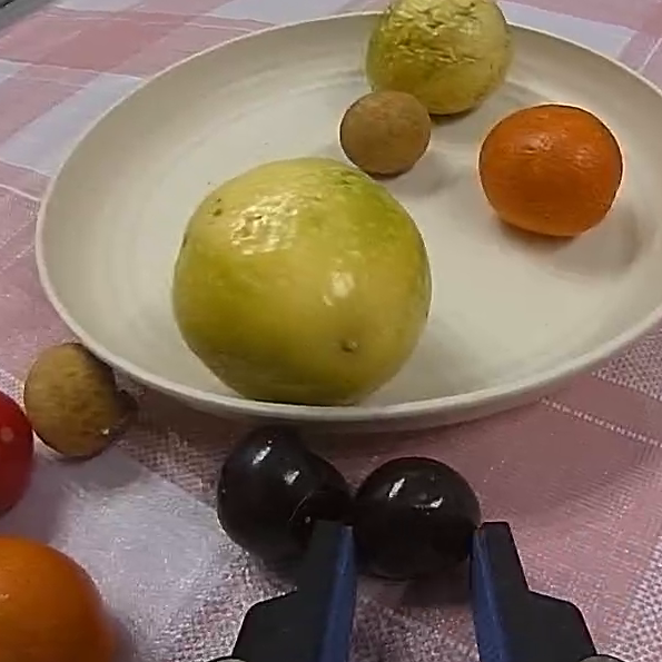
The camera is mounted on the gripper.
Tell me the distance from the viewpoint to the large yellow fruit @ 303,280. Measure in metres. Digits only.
0.125

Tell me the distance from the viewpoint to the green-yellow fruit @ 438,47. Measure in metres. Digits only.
0.209

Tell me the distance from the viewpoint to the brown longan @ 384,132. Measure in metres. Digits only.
0.199

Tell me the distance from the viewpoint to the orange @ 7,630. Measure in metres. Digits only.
0.100

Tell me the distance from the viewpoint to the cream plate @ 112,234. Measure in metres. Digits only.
0.199

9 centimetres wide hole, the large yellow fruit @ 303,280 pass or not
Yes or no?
Yes

